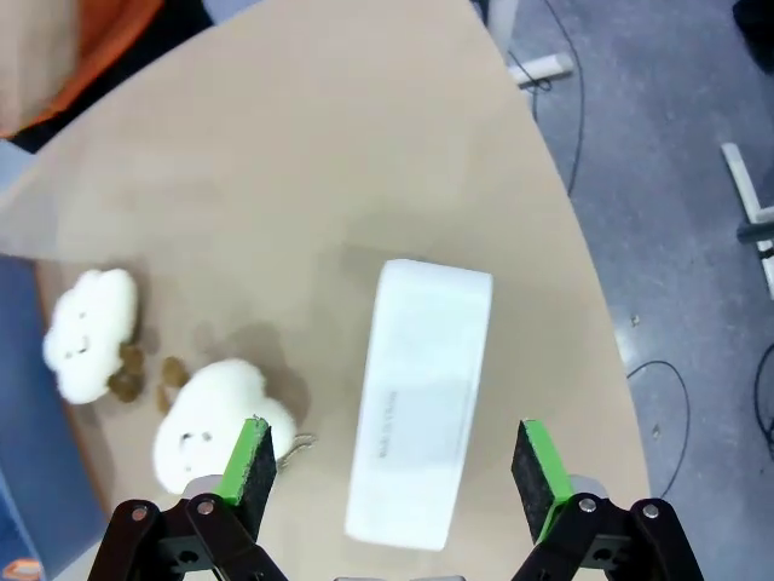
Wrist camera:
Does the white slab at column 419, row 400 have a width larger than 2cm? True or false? true
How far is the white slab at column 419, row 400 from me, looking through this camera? approx. 7.1in
